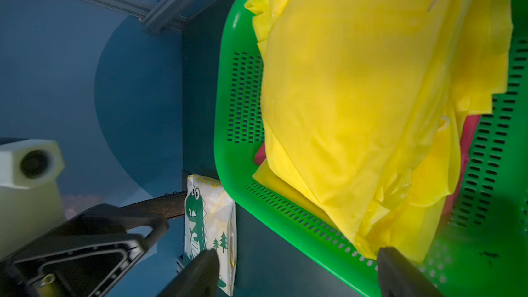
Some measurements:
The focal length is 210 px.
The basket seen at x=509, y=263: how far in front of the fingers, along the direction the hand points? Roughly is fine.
44 mm
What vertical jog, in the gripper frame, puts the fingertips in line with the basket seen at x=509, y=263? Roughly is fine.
down: 55 mm
